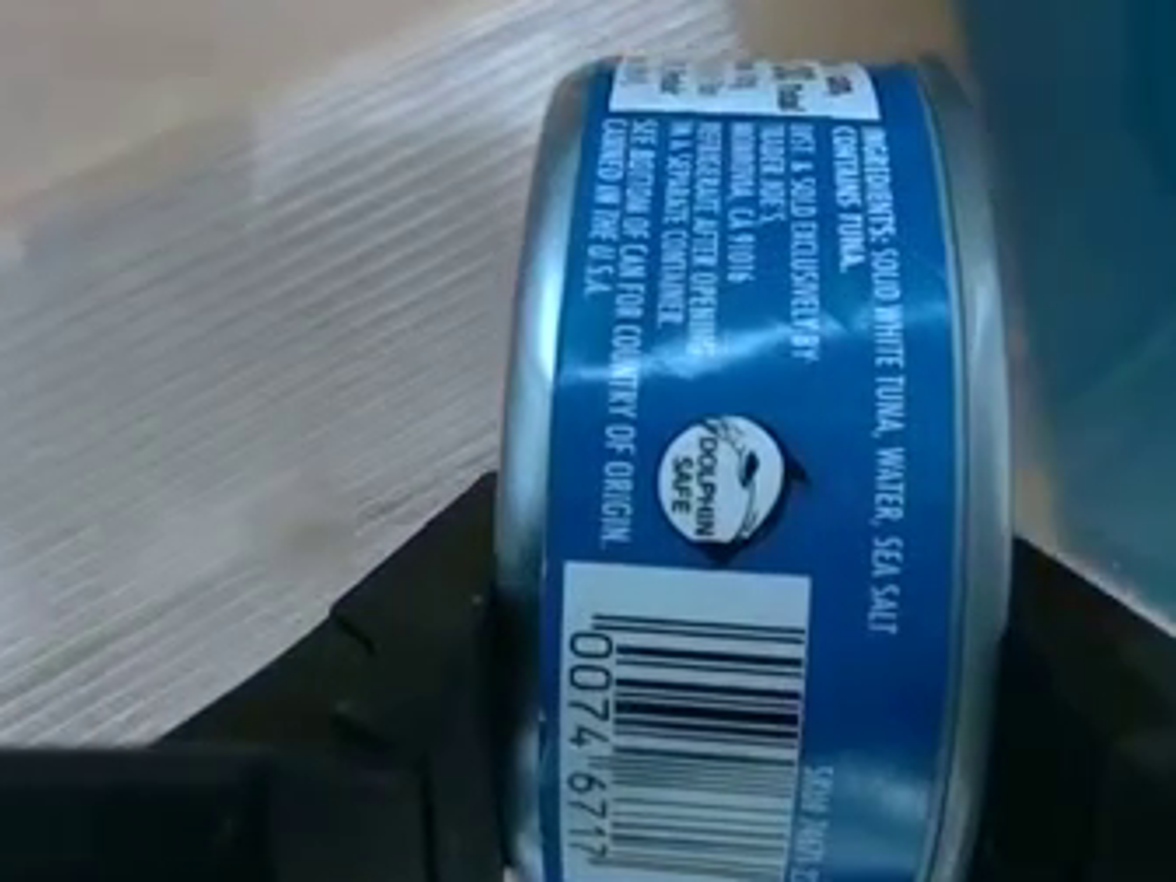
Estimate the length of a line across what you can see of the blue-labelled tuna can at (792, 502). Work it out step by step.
Physical size ≈ 3.3 cm
Edges: (498, 502), (1006, 502)
Size in the image = 1006 - 498 = 508 px
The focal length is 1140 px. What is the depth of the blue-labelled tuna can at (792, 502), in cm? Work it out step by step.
Depth = focal length × physical size / size in the image = 1140 × 3.3 / 508 = 7.4 cm
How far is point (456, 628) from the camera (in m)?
0.073
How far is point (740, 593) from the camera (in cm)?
7.1
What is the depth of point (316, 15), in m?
0.180
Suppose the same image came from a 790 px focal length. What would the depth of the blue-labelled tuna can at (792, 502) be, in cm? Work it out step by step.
Depth = focal length × physical size / size in the image = 790 × 3.3 / 508 = 5.1 cm
